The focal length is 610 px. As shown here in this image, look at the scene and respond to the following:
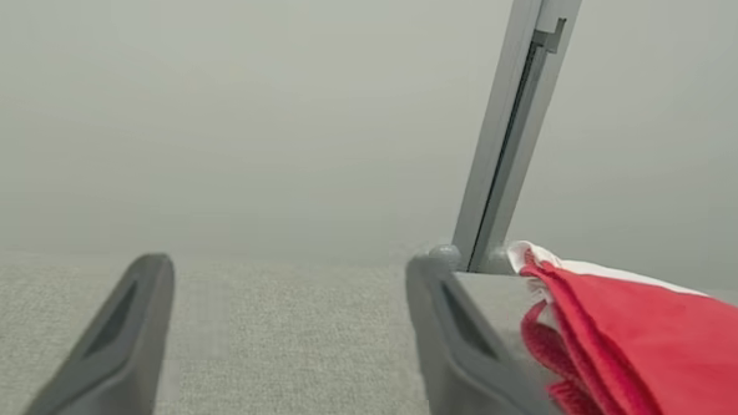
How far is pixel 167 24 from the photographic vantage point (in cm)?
57.8

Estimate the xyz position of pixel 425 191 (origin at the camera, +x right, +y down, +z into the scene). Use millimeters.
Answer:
(63, -18, 691)

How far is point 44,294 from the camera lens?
1.068ft

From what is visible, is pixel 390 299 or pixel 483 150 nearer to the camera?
pixel 390 299

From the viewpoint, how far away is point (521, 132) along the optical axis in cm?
69.1

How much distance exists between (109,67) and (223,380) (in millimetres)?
425

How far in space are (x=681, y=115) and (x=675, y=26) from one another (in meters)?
0.10

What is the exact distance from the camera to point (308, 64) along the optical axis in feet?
2.01

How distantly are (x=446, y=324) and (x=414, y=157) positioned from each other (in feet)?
1.93

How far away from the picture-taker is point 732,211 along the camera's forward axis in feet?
2.50

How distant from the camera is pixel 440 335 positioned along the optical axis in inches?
3.46

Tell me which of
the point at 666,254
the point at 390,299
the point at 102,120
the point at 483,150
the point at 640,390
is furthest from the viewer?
the point at 666,254

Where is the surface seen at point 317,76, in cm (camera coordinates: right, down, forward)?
(-5.3, -13.3, 62.1)

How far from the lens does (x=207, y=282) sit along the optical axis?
36.4 centimetres

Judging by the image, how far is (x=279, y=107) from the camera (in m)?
0.63

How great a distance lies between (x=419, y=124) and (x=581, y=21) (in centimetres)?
19.0

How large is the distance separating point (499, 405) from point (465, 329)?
0.02 metres

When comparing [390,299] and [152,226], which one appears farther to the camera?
[152,226]

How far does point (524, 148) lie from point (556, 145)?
0.118 feet

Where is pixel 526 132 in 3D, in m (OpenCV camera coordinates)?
(0.171, -0.082, 0.689)

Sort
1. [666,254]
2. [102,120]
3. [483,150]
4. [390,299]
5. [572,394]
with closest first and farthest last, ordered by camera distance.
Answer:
[572,394]
[390,299]
[102,120]
[483,150]
[666,254]

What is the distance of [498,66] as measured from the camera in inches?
25.45

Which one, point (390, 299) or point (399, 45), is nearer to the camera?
point (390, 299)
